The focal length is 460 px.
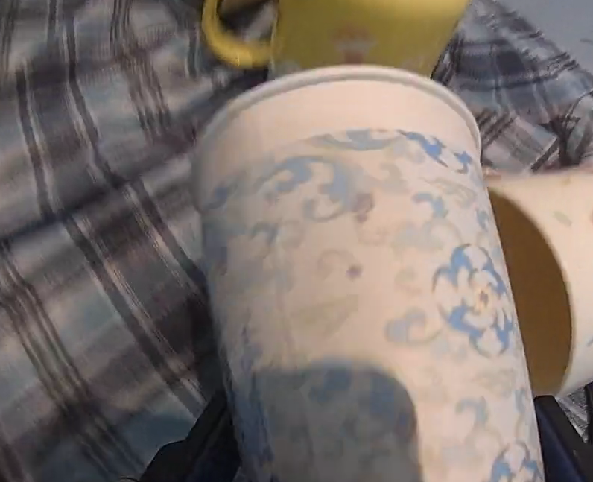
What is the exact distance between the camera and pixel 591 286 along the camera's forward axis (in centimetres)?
10.7

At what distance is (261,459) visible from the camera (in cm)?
8.0

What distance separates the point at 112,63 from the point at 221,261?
19.4 cm

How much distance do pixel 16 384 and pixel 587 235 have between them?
0.671ft

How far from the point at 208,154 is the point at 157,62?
14.7cm

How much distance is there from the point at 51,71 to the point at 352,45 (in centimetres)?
16.2

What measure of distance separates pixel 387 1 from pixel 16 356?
195mm

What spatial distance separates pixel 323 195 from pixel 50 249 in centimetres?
14.3

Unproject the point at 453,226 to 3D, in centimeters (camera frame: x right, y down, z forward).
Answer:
(2.9, -0.3, 8.3)

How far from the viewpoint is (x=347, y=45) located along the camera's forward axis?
17.2 centimetres

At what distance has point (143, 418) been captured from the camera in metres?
0.150

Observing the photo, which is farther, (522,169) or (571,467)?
(522,169)

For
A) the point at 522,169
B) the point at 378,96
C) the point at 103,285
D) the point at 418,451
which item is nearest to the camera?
the point at 418,451

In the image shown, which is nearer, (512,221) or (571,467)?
(571,467)

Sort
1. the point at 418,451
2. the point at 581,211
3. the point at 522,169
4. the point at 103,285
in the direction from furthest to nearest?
the point at 522,169 > the point at 103,285 > the point at 581,211 > the point at 418,451

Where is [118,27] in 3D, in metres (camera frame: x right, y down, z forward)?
(-0.112, -0.129, 0.242)

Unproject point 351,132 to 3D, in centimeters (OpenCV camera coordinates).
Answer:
(1.0, -2.1, 8.6)

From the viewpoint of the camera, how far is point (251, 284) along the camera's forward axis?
8.7 cm

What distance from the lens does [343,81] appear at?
9.0 centimetres

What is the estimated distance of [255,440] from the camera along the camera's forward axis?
0.266ft

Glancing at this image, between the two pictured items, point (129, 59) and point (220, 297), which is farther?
point (129, 59)

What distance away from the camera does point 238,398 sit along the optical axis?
0.285 feet

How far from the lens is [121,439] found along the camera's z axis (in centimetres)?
14.5
